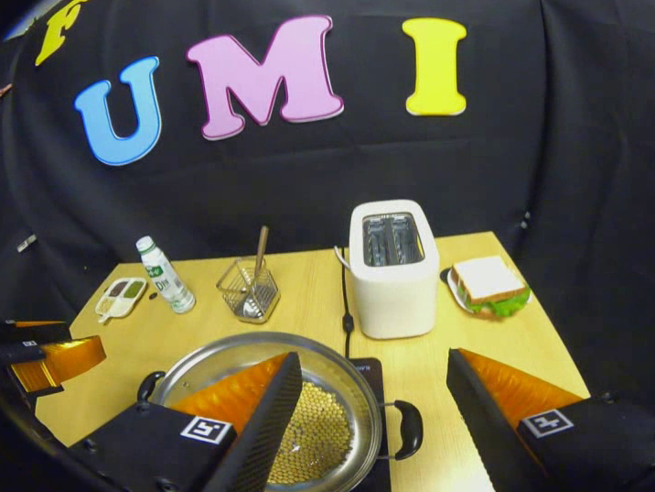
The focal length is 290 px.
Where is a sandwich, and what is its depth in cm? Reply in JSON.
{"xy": [488, 286], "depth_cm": 47.1}
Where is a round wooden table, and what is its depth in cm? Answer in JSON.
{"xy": [507, 331], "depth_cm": 43.2}
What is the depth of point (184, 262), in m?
0.74
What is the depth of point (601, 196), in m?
0.64
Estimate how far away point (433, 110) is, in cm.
69.8
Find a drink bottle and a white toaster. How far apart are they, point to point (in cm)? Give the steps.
Drink bottle: at (166, 275), depth ≈ 50.2 cm
White toaster: at (391, 268), depth ≈ 39.0 cm
Offset in the image plane ≈ 45.7 cm
Depth offset = 50.2 - 39.0 = 11.2 cm
Straight-line distance = sqrt(offset in the image plane^2 + depth offset^2) = sqrt(45.7^2 + 11.2^2) = 47.1 cm
